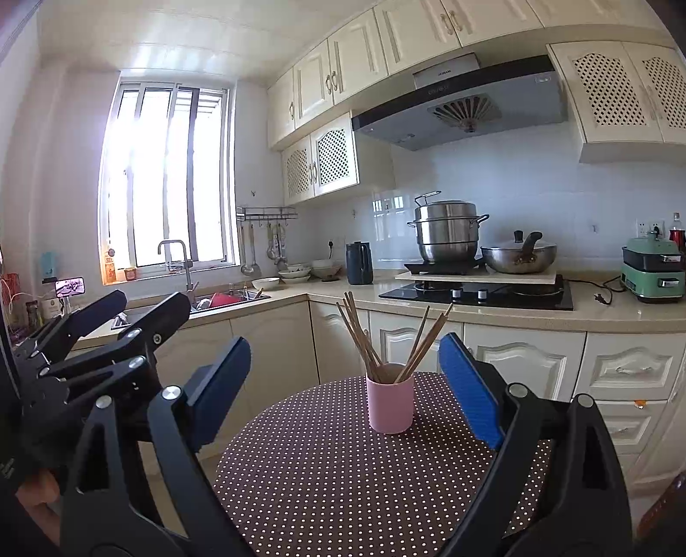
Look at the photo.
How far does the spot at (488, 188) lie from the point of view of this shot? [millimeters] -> Roughly 1120 millimeters
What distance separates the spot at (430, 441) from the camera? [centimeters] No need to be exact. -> Roughly 37 centimeters
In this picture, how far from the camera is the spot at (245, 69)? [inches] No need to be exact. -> Roughly 55 inches
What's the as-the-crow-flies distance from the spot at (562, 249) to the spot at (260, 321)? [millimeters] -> Roughly 1425 millimeters
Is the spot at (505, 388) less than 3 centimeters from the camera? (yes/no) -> No
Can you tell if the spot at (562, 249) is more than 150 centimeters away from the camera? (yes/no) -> No
